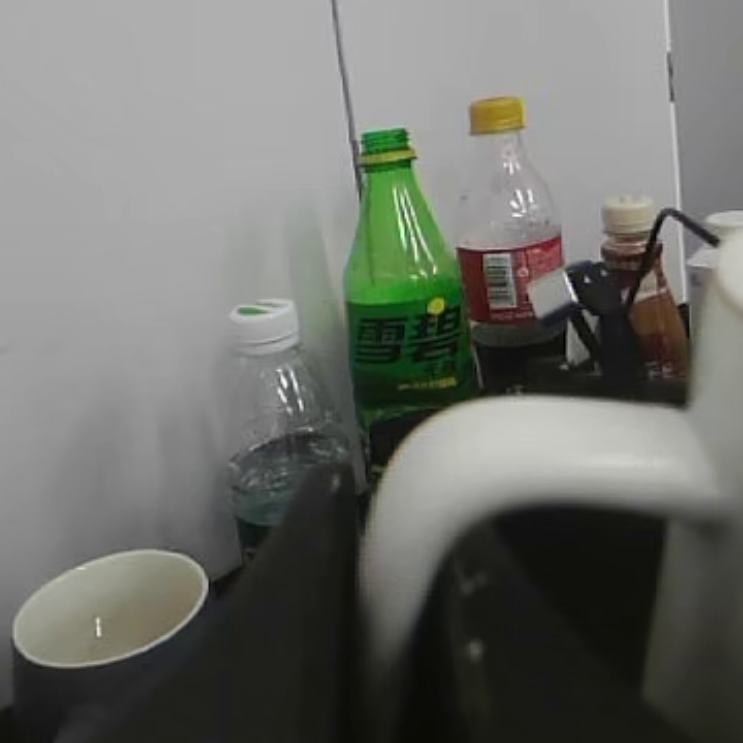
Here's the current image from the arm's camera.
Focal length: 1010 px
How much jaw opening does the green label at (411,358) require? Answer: 0.059 m
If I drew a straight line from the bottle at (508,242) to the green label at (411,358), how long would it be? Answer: 0.107 m
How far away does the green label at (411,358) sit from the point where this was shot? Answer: 0.504 m
